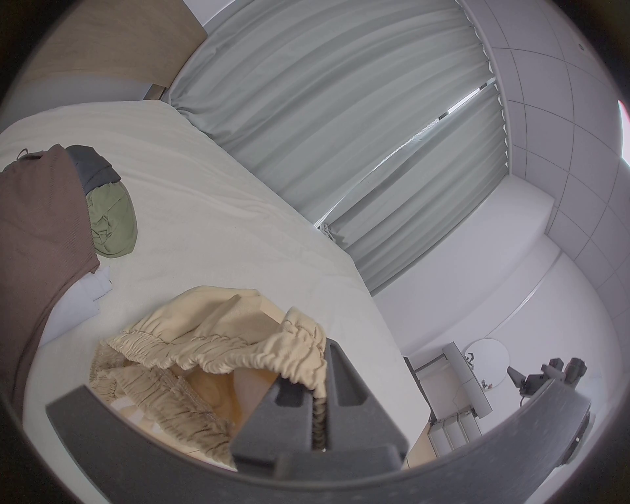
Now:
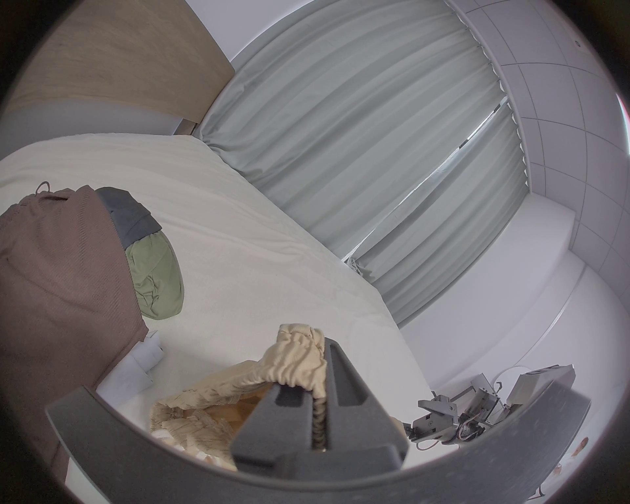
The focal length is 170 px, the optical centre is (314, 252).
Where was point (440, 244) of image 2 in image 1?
[414, 214]
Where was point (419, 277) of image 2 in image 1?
[392, 245]
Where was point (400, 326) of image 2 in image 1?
[372, 294]
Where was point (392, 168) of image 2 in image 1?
[367, 133]
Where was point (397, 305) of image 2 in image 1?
[369, 273]
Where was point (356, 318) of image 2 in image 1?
[322, 277]
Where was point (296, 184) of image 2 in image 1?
[266, 146]
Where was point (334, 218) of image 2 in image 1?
[305, 182]
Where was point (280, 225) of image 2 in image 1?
[247, 185]
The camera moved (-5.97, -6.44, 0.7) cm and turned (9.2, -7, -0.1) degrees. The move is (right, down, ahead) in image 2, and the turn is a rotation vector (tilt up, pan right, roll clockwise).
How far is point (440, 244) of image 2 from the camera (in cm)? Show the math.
Match in image 1: (414, 214)
Lens distortion: too large to triangulate
Depth ≈ 144.7 cm
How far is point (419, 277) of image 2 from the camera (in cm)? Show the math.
Match in image 1: (392, 245)
Lens distortion: too large to triangulate
Depth ≈ 157.2 cm
